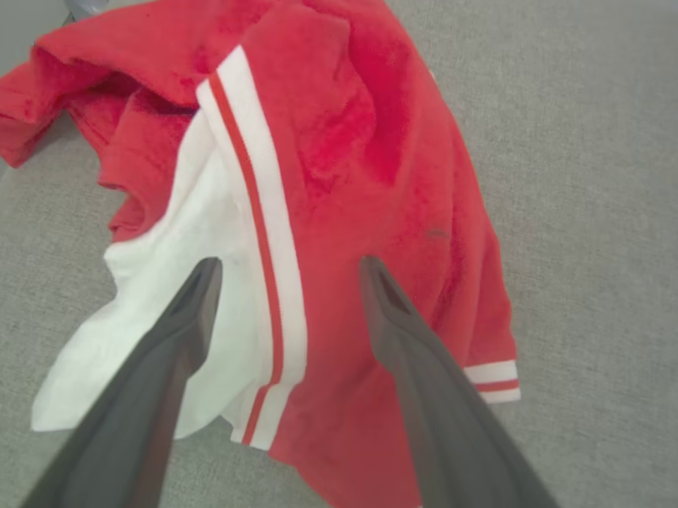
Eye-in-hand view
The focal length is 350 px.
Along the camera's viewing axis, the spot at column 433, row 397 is 7 cm out.
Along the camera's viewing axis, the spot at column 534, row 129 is 21 cm out.
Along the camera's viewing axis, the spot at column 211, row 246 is 13 cm out.
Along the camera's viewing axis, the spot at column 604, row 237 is 20 cm out.
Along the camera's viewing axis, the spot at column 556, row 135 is 21 cm out.
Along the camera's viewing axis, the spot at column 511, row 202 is 20 cm out.
